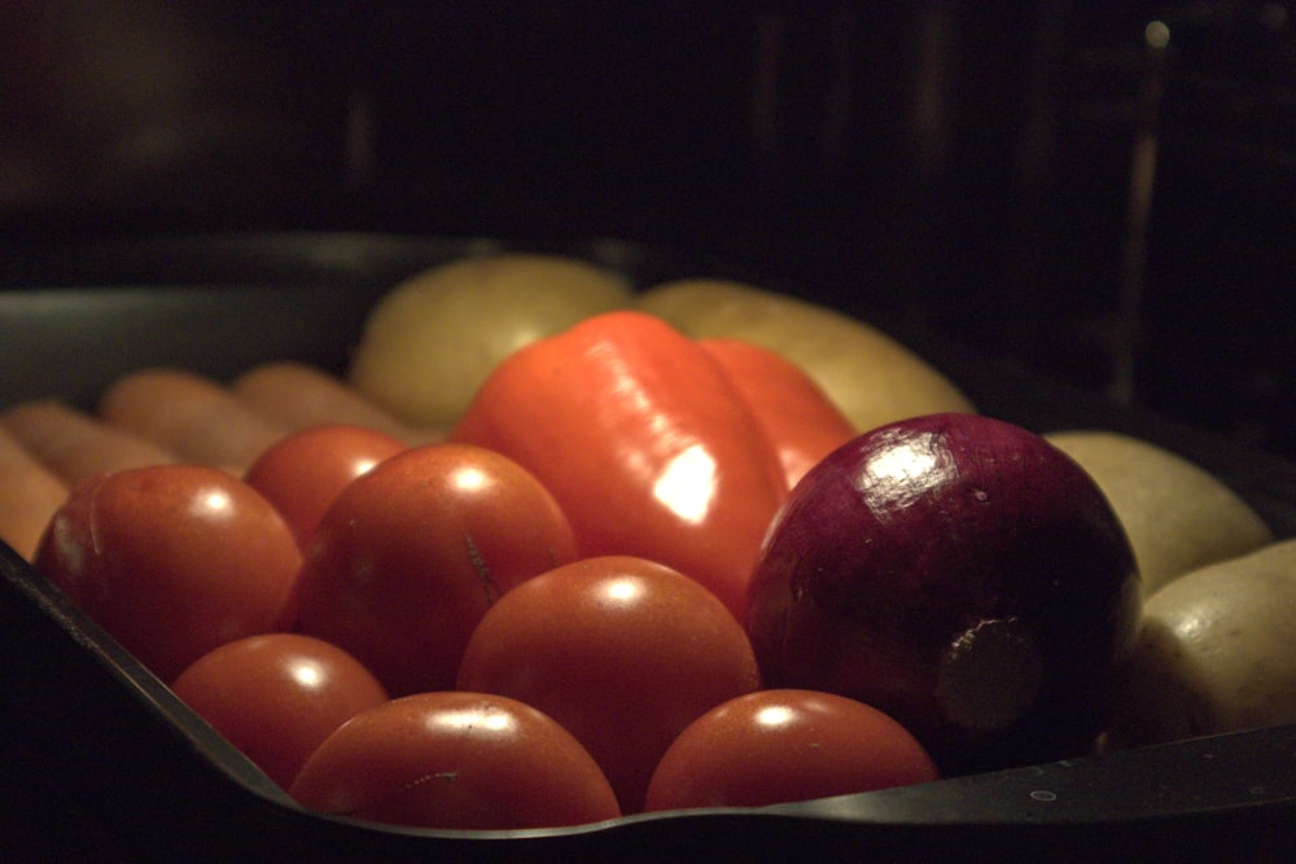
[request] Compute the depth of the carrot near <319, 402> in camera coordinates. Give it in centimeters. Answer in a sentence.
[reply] From the viewpoint of this photo, the carrot near <319, 402> is 61.8 cm away.
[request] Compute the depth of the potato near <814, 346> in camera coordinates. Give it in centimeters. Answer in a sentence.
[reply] From the viewpoint of this photo, the potato near <814, 346> is 59.9 cm away.
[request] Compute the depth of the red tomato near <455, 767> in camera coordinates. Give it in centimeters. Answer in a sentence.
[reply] From the viewpoint of this photo, the red tomato near <455, 767> is 36.8 cm away.
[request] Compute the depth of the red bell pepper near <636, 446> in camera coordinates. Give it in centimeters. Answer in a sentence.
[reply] From the viewpoint of this photo, the red bell pepper near <636, 446> is 47.9 cm away.
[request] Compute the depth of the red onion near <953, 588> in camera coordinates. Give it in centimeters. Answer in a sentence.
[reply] From the viewpoint of this photo, the red onion near <953, 588> is 39.8 cm away.
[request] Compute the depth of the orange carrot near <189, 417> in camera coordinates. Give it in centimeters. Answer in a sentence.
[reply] From the viewpoint of this photo, the orange carrot near <189, 417> is 59.2 cm away.
